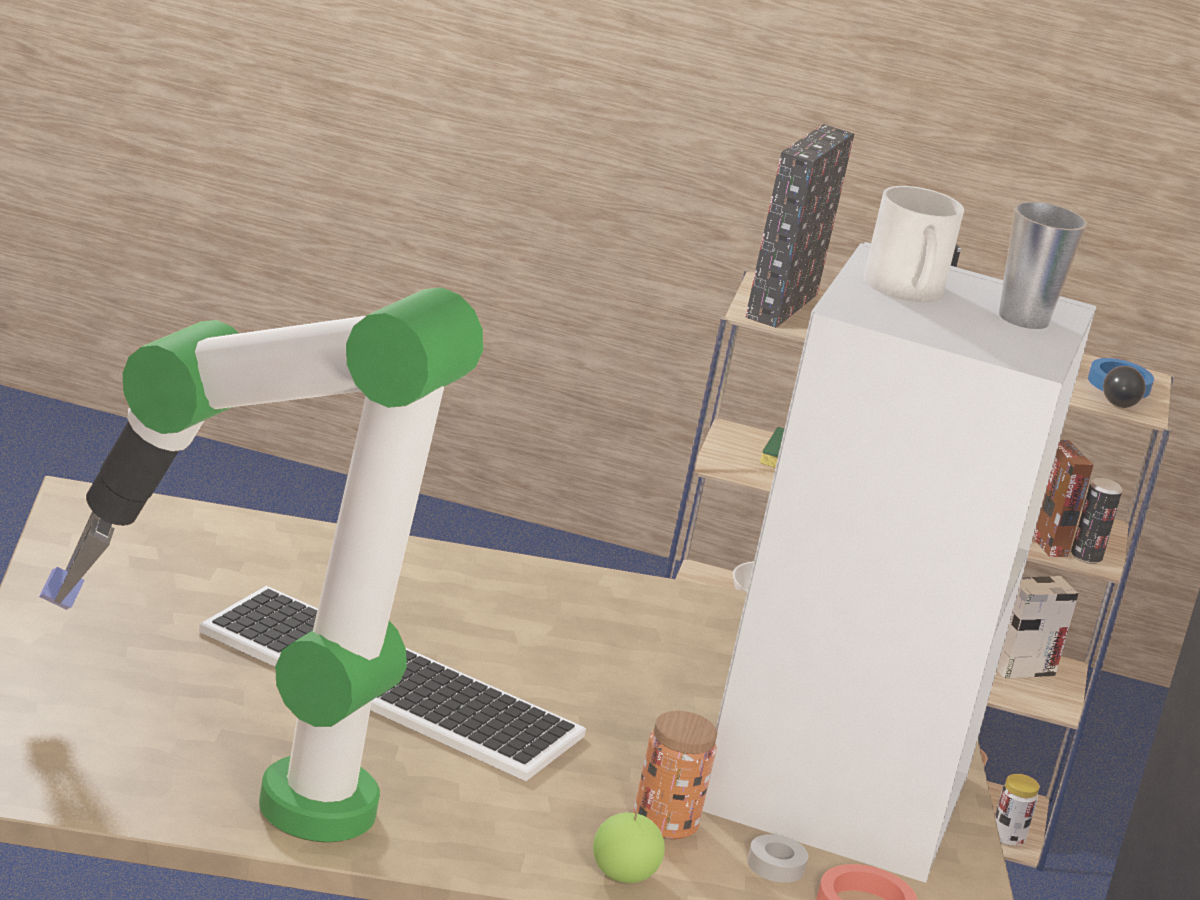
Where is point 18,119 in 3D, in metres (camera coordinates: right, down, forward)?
(-1.125, -0.640, 5.681)

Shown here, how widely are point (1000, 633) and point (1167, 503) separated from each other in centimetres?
234.4

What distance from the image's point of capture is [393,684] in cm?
297.4

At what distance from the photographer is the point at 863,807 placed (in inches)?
122.24

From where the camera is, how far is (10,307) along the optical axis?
19.161ft

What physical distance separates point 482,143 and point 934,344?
2.699 m

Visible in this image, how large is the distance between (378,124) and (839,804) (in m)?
2.701

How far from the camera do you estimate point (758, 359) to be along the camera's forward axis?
18.238ft

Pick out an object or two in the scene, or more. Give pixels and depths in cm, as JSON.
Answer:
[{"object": "mug", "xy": [913, 243], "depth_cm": 297.9}]

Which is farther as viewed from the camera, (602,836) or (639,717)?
(639,717)

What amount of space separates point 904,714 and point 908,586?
0.146m

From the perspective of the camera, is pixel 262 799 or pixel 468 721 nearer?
pixel 262 799

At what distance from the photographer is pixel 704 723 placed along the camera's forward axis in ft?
10.133

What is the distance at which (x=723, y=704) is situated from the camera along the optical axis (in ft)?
10.225

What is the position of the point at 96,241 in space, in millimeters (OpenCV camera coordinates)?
(-986, -408, 5747)

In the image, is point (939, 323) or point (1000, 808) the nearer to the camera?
point (939, 323)

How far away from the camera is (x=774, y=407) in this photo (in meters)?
5.589

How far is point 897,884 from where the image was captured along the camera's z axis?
305.6 cm
